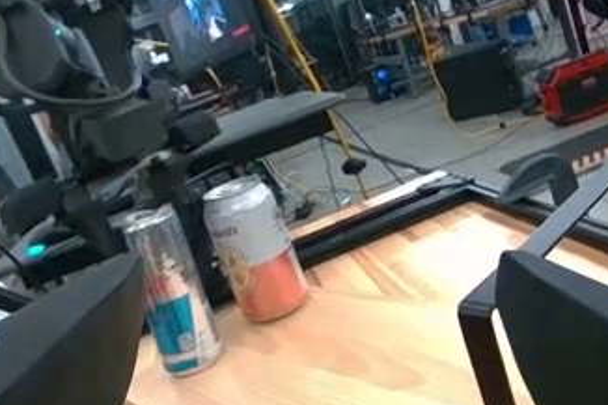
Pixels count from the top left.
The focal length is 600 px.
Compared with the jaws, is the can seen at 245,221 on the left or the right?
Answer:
left
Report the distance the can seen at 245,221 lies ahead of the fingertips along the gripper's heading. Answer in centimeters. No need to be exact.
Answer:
approximately 37 cm
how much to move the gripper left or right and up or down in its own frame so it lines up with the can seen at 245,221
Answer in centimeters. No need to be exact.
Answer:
3 cm left, 17 cm down
